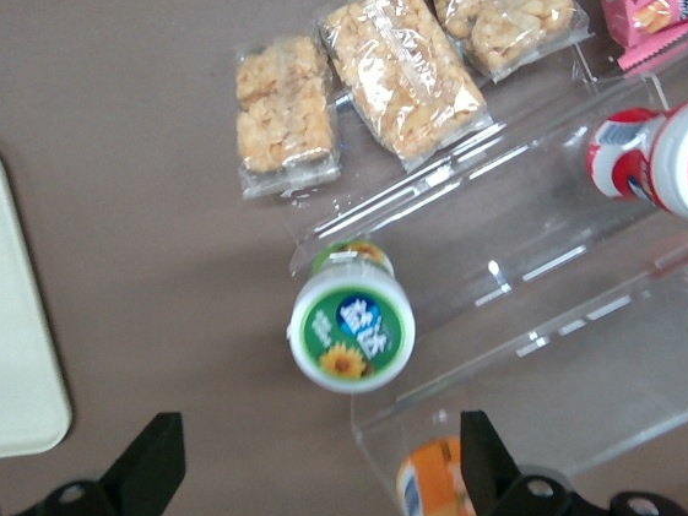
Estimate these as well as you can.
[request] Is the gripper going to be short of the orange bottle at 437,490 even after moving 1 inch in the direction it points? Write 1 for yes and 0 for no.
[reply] 1
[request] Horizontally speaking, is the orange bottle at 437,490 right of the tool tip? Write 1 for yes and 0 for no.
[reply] 1
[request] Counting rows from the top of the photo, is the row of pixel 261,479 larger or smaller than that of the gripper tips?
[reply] larger
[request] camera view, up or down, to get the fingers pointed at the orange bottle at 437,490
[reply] down
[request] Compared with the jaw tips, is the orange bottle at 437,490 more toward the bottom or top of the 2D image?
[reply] bottom
